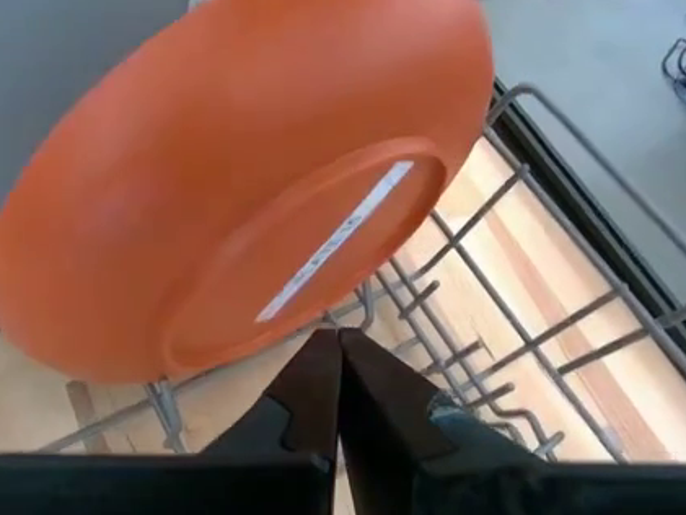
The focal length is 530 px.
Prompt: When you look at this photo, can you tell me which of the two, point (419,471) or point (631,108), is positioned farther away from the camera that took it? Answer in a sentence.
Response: That would be point (631,108).

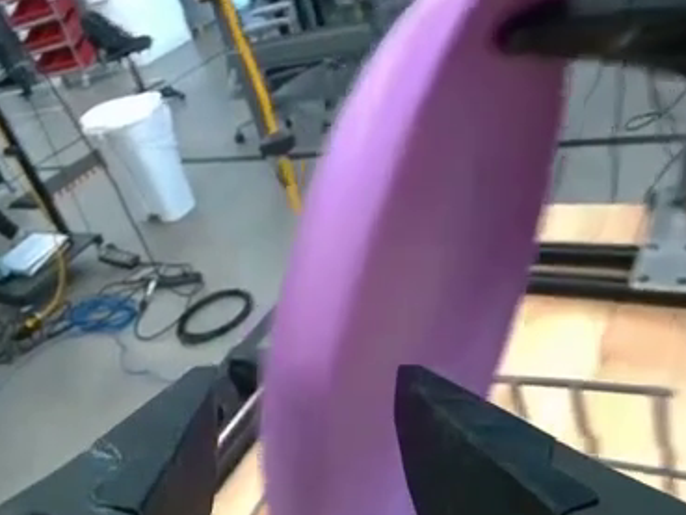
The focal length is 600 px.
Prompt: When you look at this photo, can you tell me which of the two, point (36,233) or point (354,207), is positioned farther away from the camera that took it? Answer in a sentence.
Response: That would be point (36,233).

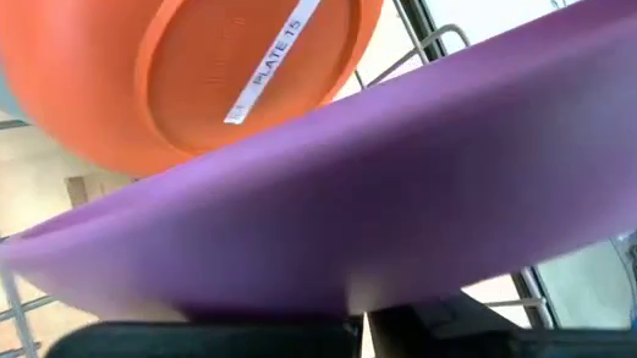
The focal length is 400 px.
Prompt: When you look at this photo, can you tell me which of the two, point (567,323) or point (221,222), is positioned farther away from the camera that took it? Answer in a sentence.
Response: That would be point (567,323).

